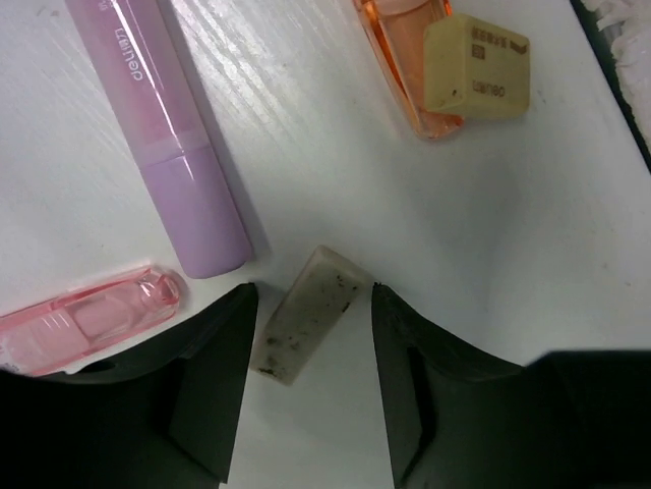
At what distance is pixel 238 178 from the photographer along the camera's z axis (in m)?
0.134

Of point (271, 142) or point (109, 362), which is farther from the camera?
point (271, 142)

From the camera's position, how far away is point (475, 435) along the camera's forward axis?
0.053m

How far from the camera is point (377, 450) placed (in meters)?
0.176

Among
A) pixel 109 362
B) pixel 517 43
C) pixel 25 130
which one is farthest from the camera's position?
pixel 25 130

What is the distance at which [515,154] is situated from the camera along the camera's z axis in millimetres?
130

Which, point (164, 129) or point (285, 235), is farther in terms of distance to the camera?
point (285, 235)

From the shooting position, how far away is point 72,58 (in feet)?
0.400

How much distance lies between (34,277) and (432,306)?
150mm

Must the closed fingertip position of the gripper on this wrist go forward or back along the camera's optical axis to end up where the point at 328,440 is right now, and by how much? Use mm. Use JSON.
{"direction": "forward", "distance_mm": 25}

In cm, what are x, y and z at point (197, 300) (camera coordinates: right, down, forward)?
(-5.0, 2.1, 15.0)

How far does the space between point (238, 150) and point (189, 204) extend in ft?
0.078

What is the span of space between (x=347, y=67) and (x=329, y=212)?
0.046 m

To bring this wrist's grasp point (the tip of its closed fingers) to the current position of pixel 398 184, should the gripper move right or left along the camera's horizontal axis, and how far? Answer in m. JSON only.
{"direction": "right", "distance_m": 0.030}

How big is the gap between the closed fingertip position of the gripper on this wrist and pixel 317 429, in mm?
65

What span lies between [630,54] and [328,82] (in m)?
0.090

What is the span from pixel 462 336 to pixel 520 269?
1.33 inches

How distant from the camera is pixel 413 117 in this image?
119 millimetres

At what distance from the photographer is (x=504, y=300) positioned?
148 mm

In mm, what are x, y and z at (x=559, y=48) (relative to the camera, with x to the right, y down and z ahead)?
(69, -59, 119)

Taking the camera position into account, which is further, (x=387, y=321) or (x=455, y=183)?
(x=455, y=183)

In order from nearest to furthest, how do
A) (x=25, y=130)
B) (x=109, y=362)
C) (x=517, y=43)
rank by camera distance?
(x=109, y=362) < (x=517, y=43) < (x=25, y=130)

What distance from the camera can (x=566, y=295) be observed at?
147 millimetres

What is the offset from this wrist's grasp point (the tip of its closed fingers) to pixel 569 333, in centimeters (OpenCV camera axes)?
(10.0, 1.6, 0.4)

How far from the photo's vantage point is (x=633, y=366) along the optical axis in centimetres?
3.3

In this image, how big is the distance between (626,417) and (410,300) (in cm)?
11.9

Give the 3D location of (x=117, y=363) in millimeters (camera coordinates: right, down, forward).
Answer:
(-41, 23, 77)
